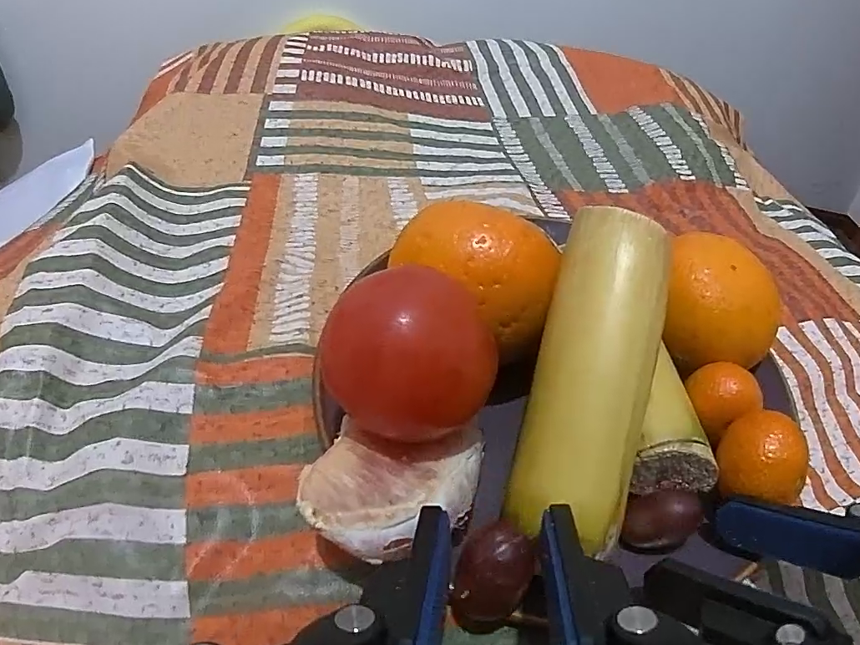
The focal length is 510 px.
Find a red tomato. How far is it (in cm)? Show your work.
Position in the image: (407, 352)
Edge pixels: (367, 276), (445, 433)
Apparent size = sqrt((445 - 367)^2 + (433 - 276)^2) = 175 px
True size: about 4.6 cm
Depth = focal length * true size / apparent size = 510 * 4.6 / 175 = 13.4 cm
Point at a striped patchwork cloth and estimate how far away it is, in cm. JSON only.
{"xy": [78, 443], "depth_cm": 14.0}
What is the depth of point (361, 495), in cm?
12.7
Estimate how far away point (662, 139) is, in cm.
40.4
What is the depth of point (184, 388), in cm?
16.5
